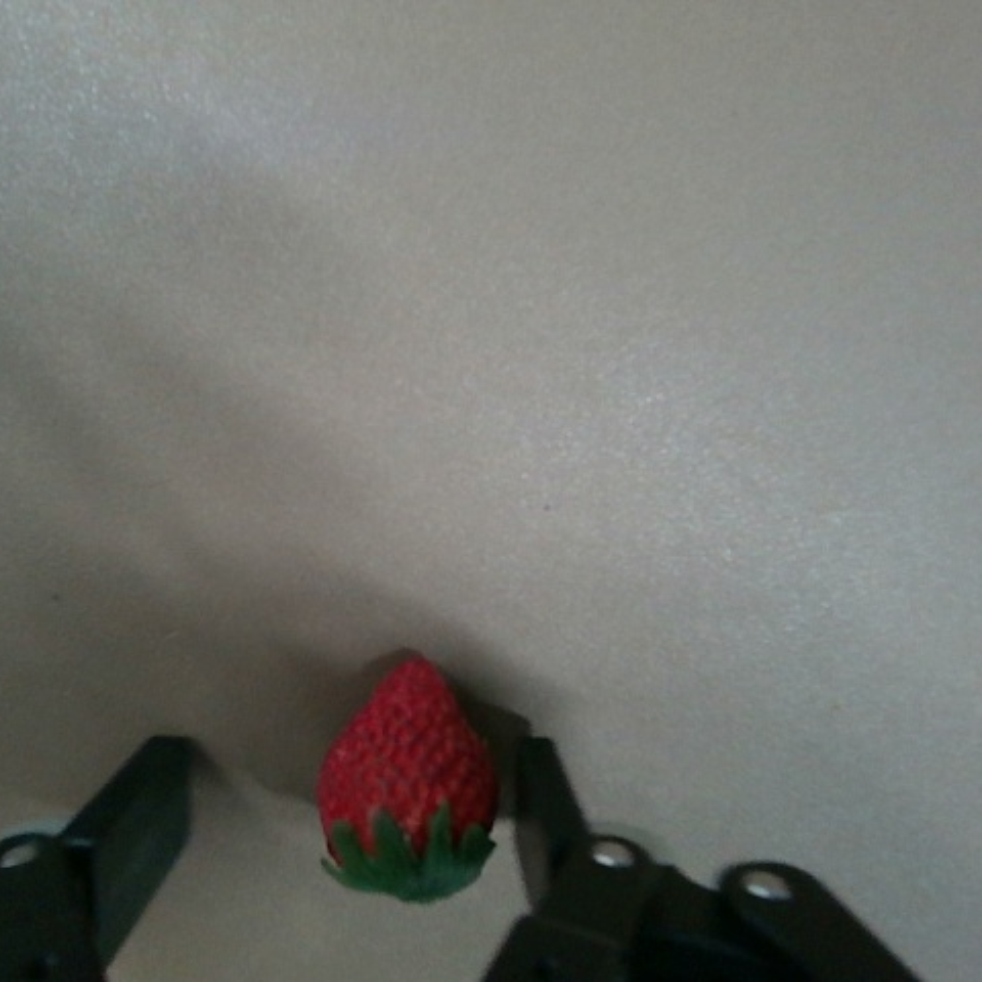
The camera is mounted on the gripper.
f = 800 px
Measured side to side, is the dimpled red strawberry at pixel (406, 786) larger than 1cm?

yes

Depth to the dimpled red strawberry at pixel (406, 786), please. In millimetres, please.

about 123mm

